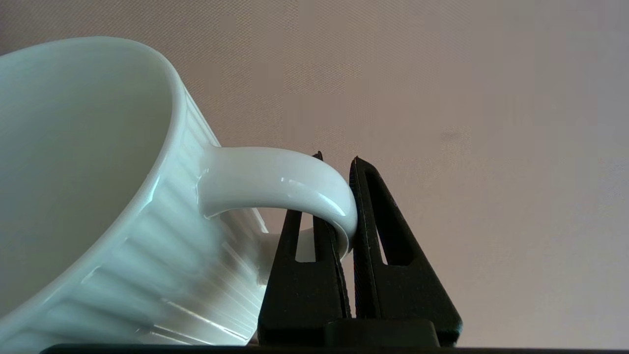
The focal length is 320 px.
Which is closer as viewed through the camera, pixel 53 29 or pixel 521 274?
pixel 53 29

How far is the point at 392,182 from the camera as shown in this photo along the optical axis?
30.2cm

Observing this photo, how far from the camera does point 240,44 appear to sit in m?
0.230

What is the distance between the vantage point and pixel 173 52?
0.772 feet

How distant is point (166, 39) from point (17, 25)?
0.353ft

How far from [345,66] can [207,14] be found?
103mm

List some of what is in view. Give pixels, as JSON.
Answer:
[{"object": "cup", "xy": [98, 196]}]

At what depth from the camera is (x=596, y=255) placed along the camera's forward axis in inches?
13.72

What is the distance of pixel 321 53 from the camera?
0.232 metres

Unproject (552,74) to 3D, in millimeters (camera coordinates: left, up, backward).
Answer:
(-177, 77, -233)

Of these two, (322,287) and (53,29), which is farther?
(53,29)

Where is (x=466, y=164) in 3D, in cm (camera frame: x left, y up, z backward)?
(-13.7, 1.2, -28.6)

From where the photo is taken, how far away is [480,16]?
0.694ft

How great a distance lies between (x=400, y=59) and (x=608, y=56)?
5.78 inches

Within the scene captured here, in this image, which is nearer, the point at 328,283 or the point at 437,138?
the point at 328,283

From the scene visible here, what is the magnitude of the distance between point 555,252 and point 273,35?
37.4 cm

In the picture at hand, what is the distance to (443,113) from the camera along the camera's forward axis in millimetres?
256

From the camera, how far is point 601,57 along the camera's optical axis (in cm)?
22.3
